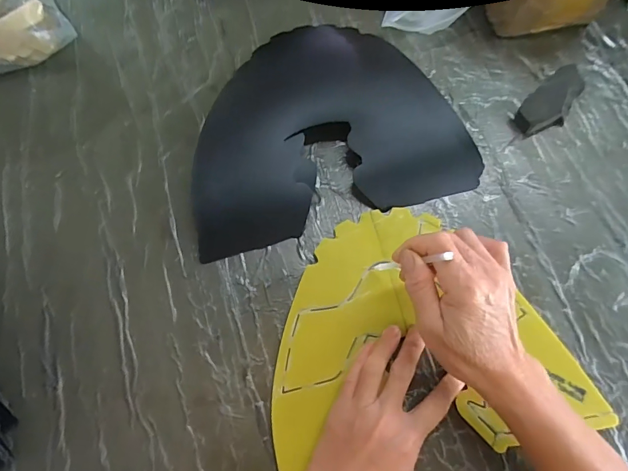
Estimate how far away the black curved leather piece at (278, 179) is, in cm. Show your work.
Edges: (195, 225), (478, 148)
True span ≈ 29.5 cm
Apparent span = √((478 - 195)² + (225 - 148)²) = 293 px
Focal length ≈ 410 px
Depth = focal length · true span / apparent span = 410 · 29.5 / 293 = 41.3 cm
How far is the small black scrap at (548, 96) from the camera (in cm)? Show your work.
Edges: (519, 132), (581, 76)
True span ≈ 8.5 cm
Apparent span = √((581 - 519)² + (132 - 76)²) = 84 px
Depth = focal length · true span / apparent span = 410 · 8.5 / 84 = 41.5 cm
